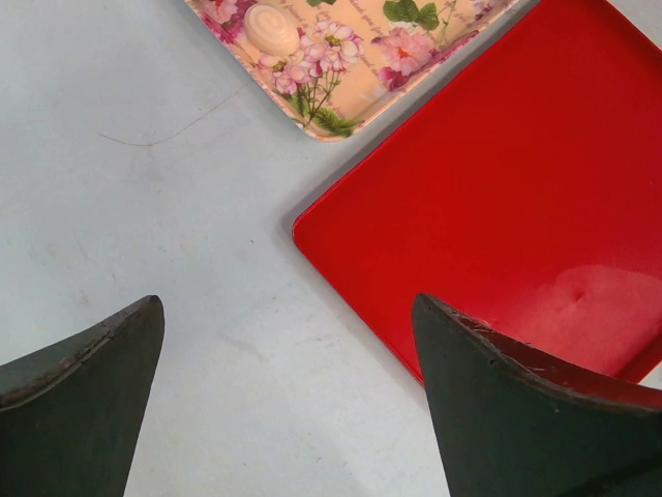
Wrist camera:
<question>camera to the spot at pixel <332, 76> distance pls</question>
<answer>11.2 inches</answer>
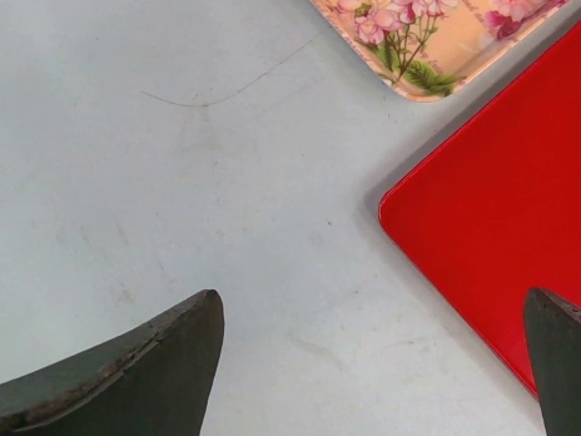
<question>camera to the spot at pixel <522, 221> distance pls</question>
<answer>10.0 inches</answer>
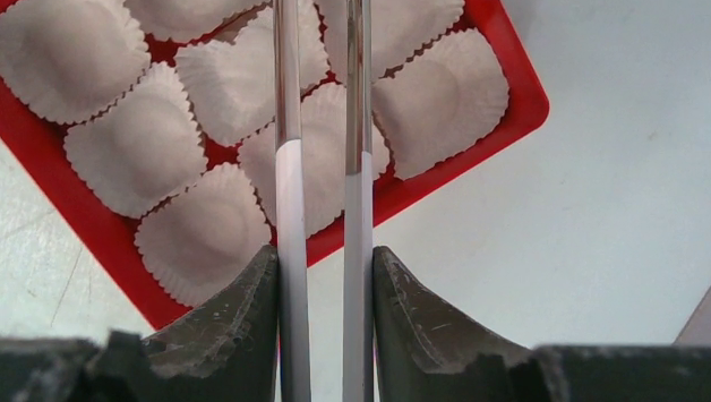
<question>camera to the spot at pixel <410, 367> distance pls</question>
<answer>2.5 inches</answer>
